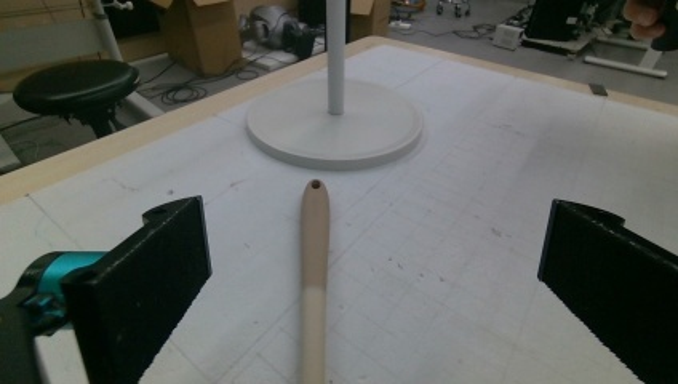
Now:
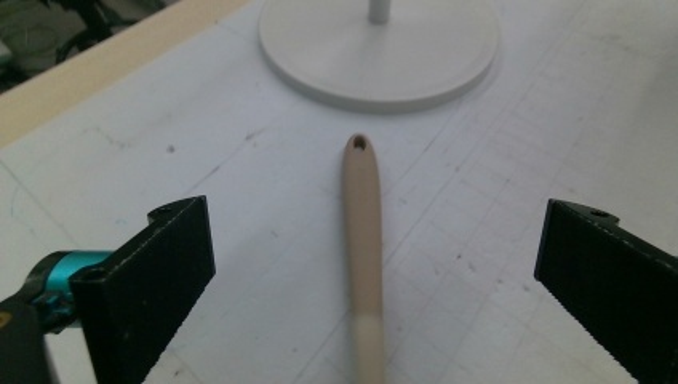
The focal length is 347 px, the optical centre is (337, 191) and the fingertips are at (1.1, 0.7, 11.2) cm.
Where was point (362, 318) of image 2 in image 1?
[309, 289]
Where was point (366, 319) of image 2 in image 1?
[313, 289]
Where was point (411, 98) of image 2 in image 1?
[357, 158]
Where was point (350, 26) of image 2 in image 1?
[315, 116]
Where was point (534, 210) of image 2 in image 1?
[449, 229]
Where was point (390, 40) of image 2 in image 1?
[344, 124]
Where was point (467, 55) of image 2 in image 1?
[400, 133]
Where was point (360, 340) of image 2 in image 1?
[307, 305]
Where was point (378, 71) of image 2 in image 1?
[333, 142]
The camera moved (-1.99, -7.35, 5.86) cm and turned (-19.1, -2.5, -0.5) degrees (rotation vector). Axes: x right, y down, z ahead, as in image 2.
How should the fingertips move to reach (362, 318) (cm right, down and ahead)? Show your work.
Match in image 1: (309, 289)
Lens distortion: small
Corrected for the turn = (309, 289) rotated by (19.1, 2.5, 0.5) degrees = (325, 171)
Disparity in y = 171 − 318 = -147 px
Pixels from centre = 171 − 191 = -20 px
Depth = (focal length × move down − pixels from centre × move ahead) / disparity = (347 × (-7.35) − (-20) × 5.86) / (-147) = (-2550.45 − (-117.2)) / (-147) = -2433.25 / (-147) = 16.6 cm
Right of the camera = (x − centre x) × depth / focal length = (362 − 337) × 16.6 / 347 = 1.2 cm
Down from the camera = (y − centre y) × depth / focal length = (318 − 191) × 16.6 / 347 = 6.1 cm
Offset = (right, down, depth) − fingertips = (1.2, 6.1, 16.6) − (1.1, 0.7, 11.2) = (0.1, 5.4, 5.4) cm
Would the fingertips close on that exact spot? no
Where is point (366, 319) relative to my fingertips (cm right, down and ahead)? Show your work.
Match in image 1: (313, 289)
Lens distortion: small
Corrected for the turn = (313, 289) rotated by (19.1, 2.5, 0.5) degrees = (329, 171)
Disparity in y = 171 − 319 = -148 px
Pixels from centre = 171 − 191 = -20 px
Depth = (focal length × move down − pixels from centre × move ahead) / disparity = (347 × (-7.35) − (-20) × 5.86) / (-148) = (-2550.45 − (-117.2)) / (-148) = -2433.25 / (-148) = 16.4 cm
Right of the camera = (x − centre x) × depth / focal length = (366 − 337) × 16.4 / 347 = 1.4 cm
Down from the camera = (y − centre y) × depth / focal length = (319 − 191) × 16.4 / 347 = 6.0 cm
Offset = (right, down, depth) − fingertips = (1.4, 6.0, 16.4) − (1.1, 0.7, 11.2) = (0.3, 5.3, 5.2) cm
Would the fingertips close on that exact spot? no
